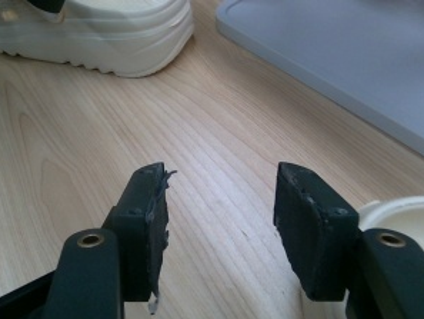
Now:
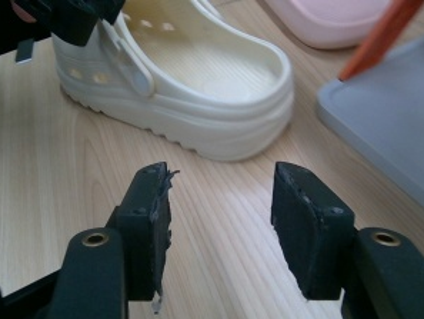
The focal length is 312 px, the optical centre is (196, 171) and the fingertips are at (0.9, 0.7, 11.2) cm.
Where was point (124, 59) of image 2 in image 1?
out of view
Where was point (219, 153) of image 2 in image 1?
[134, 69]
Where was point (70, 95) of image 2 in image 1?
out of view
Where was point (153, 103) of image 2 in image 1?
[66, 29]
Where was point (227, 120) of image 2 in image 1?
[136, 30]
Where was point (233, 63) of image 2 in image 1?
out of view
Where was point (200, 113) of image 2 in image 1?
[111, 28]
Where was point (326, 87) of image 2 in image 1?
[221, 5]
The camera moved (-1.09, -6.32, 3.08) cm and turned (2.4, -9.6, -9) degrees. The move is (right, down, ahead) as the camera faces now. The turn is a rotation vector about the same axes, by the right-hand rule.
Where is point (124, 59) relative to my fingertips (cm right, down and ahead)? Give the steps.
In image 1: out of view, so can't triangulate
Depth ≈ 22.3 cm
Right of the camera = (x - centre x) * depth / focal length = (124 - 196) * 22.3 / 312 = -5.1 cm
Down from the camera = (y - centre y) * depth / focal length = (59 - 171) * 22.3 / 312 = -8.0 cm
From the fingertips = (right, down, depth) - fingertips = (-5.1, -8.0, 22.3) - (0.9, 0.7, 11.2) = (-6.0, -8.7, 11.1) cm
Between the fingers? no
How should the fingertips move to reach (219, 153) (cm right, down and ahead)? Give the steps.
In image 1: (134, 69)
Lens distortion: small
With the camera's turn undone = (134, 69) rotated by (-2.4, 9.6, 9) degrees = (202, 80)
Shift in y = 80 - 153 = -73 px
Pixels from centre = 80 - 171 = -91 px
Depth = (focal length * move down - pixels from centre * move ahead) / shift = (312 * (-6.32) - (-91) * 3.08) / (-73) = (-1971.84 - (-280.28)) / (-73) = -1691.56 / (-73) = 23.2 cm
Right of the camera = (x - centre x) * depth / focal length = (219 - 196) * 23.2 / 312 = 1.7 cm
Down from the camera = (y - centre y) * depth / focal length = (153 - 171) * 23.2 / 312 = -1.3 cm
From the fingertips = (right, down, depth) - fingertips = (1.7, -1.3, 23.2) - (0.9, 0.7, 11.2) = (0.8, -2.0, 12.0) cm
Between the fingers? no
